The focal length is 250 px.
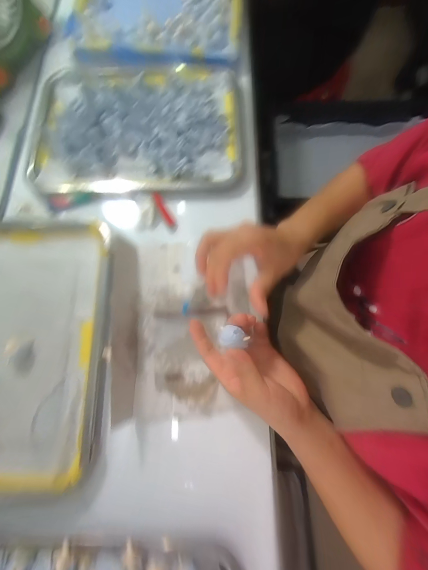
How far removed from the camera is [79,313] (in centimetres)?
35.3

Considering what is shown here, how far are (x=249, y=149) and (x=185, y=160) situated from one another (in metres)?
0.115

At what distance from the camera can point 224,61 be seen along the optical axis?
0.452m

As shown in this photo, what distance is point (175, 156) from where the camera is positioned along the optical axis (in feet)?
1.311

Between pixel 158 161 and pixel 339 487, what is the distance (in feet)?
1.593

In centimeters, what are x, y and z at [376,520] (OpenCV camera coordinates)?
(16.1, 23.4, 24.6)

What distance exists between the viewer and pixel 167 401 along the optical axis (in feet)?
1.038

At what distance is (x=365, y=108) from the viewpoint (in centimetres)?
68.4

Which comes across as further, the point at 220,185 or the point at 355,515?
the point at 220,185

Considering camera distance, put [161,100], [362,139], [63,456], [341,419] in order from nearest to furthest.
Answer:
[341,419] < [63,456] < [161,100] < [362,139]

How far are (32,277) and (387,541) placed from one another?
51.6 cm

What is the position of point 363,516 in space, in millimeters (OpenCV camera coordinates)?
(149, 231, 248)

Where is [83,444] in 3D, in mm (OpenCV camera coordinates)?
(-153, 187, 291)

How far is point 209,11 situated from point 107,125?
0.339 m

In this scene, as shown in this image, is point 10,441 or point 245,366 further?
point 10,441

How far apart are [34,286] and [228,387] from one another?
30.6 centimetres

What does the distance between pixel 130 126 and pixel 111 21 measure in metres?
0.319

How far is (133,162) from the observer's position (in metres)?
0.405

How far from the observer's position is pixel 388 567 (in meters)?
0.241

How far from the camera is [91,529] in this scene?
0.853 feet

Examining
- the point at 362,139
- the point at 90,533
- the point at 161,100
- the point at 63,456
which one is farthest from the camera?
the point at 362,139

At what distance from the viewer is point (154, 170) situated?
0.401 metres

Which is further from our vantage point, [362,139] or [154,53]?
[362,139]
